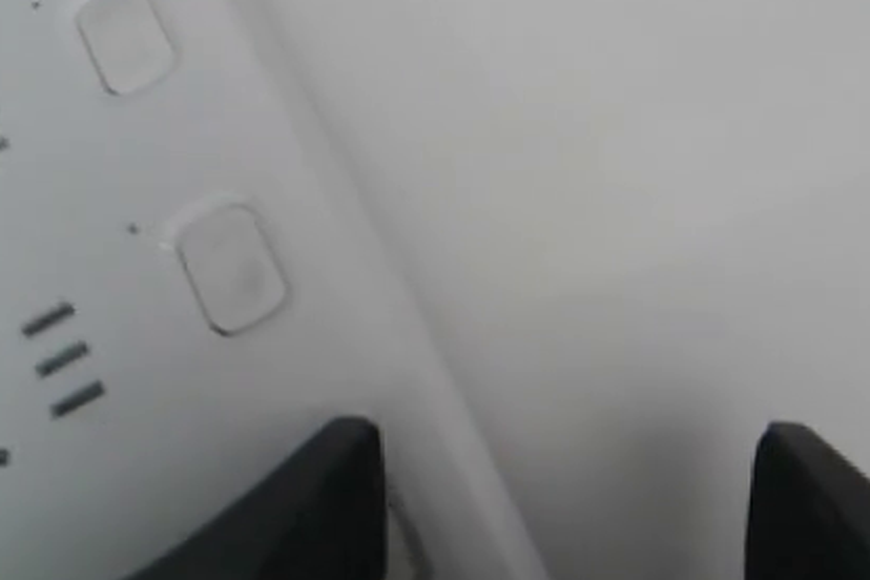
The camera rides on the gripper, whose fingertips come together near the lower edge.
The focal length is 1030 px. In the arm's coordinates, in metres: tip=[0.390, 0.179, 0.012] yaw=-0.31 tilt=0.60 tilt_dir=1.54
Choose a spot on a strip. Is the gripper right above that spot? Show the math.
Strip: pixel (83, 398)
Spot straight below the gripper: (594, 539)
Error right in the image ≈ -0.063 m
Error up in the image ≈ 0.018 m
Image right, in the arm's axes = (cos(yaw), sin(yaw)) = (cos(-0.31), sin(-0.31)) = (0.952, -0.305)
Image up, in the arm's axes = (-sin(yaw), cos(yaw)) = (0.305, 0.952)
Move = error right × image right + error up × image up = -0.063 × (0.952, -0.305) + 0.018 × (0.305, 0.952) = (-0.054, 0.036) m
Target = tip + move = (0.390, 0.179) + (-0.054, 0.036) = (0.336, 0.215) m
Distance to move = √((-0.054)² + 0.036²) = 0.065 m
Lined up (within 0.02 m)? 0.065 ≥ 0.02, so no
